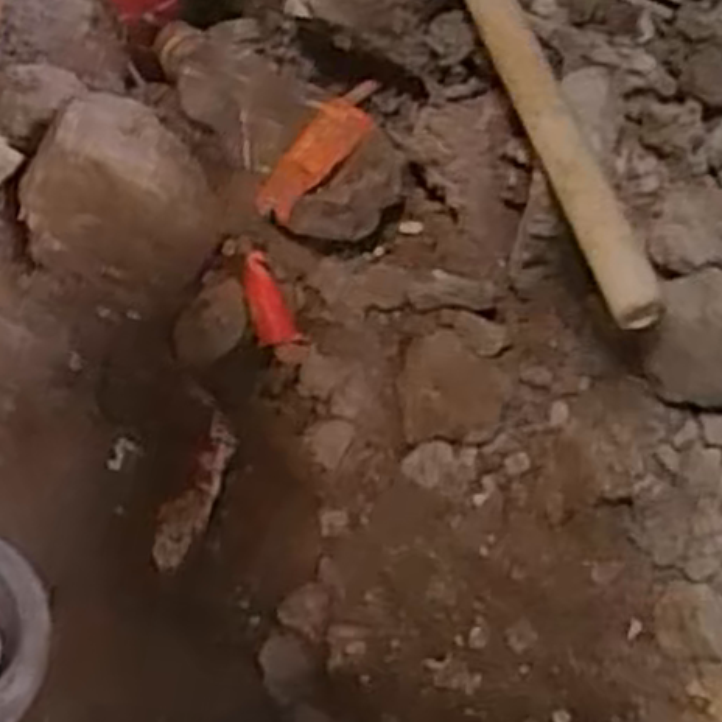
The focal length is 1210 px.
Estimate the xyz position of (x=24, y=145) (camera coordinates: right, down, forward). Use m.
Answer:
(-0.185, -0.119, 0.675)

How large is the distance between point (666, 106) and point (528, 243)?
0.105 m

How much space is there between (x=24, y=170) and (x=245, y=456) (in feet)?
0.643

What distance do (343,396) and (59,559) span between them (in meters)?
0.158

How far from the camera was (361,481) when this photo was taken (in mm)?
618

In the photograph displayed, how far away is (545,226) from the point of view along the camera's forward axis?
0.599 meters

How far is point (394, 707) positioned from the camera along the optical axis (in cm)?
58.5

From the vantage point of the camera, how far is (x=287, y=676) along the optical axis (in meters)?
0.592

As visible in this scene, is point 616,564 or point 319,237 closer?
point 616,564

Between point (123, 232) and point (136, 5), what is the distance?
0.167 meters

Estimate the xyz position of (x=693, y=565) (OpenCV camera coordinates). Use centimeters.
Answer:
(15.9, 9.8, 57.8)

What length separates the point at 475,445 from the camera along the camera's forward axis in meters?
0.618

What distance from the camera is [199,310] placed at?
641mm

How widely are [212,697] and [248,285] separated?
0.203m

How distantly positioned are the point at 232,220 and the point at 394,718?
0.898 feet

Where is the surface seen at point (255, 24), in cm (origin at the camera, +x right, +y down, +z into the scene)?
(-6.3, -20.2, 71.9)

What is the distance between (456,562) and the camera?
60.0 centimetres

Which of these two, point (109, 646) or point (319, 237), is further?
point (319, 237)

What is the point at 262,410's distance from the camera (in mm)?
645

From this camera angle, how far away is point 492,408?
0.620 m

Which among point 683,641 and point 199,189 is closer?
point 683,641
